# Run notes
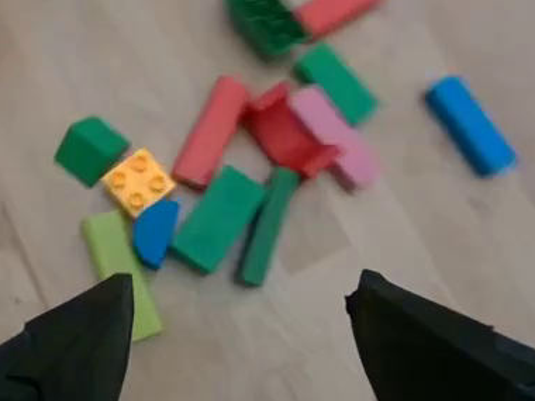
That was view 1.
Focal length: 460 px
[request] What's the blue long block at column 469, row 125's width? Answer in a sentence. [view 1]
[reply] The width of the blue long block at column 469, row 125 is 1.2 inches.
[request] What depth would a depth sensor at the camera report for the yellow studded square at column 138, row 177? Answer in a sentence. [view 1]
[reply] The camera is separated from the yellow studded square at column 138, row 177 by 10.6 inches.
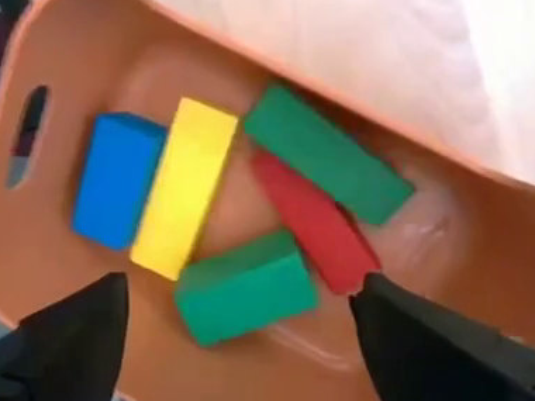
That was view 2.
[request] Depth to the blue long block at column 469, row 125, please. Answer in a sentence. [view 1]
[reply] The depth of the blue long block at column 469, row 125 is 12.5 inches.
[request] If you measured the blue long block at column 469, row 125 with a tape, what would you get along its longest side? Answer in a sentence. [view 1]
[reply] The longest measurement of the blue long block at column 469, row 125 is around 3.1 inches.
